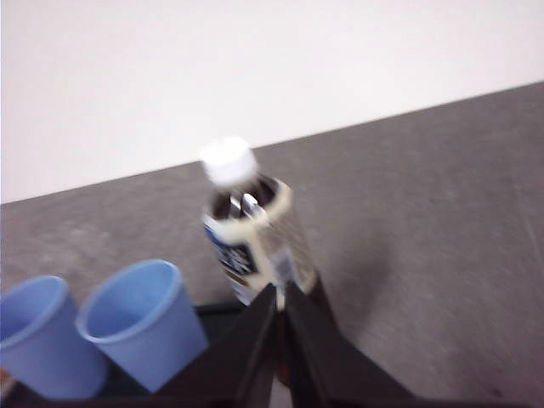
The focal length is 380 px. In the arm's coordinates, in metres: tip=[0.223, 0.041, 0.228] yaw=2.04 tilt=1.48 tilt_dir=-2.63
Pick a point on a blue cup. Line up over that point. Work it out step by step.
Blue cup: at (120, 312)
Going straight down, the gripper lands: below the picture
Offset right in the picture ≈ -0.184 m
Offset up in the picture ≈ 0.158 m
Picture right, in the arm's axes = (cos(yaw), sin(yaw)) = (cos(2.04), sin(2.04)) = (-0.452, 0.892)
Picture up, in the arm's axes = (-sin(yaw), cos(yaw)) = (-0.892, -0.452)
Move = offset right · picture right + offset up · picture up = -0.184 · (-0.452, 0.892) + 0.158 · (-0.892, -0.452) = (-0.058, -0.236) m
Target = tip + move = (0.223, 0.041) + (-0.058, -0.236) = (0.165, -0.195) m
Distance to move = √((-0.058)² + (-0.236)²) = 0.243 m
Lined up before the move (within 0.02 m)? 0.243 ≥ 0.02, so no
